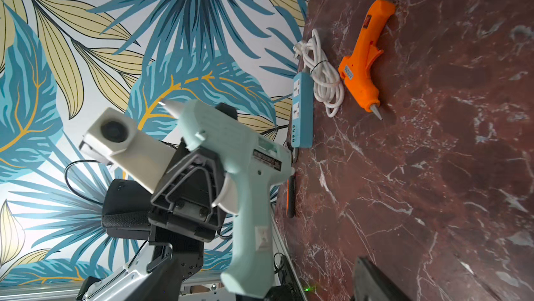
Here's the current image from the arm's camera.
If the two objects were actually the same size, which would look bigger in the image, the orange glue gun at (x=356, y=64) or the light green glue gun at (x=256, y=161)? the light green glue gun
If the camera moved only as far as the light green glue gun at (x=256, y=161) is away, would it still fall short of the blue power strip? yes
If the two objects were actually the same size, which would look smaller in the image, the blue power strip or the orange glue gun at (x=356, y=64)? the blue power strip
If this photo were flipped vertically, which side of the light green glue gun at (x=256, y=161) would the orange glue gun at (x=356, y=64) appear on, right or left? right
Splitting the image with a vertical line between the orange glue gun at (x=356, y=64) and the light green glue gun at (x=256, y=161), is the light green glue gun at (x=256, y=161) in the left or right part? left
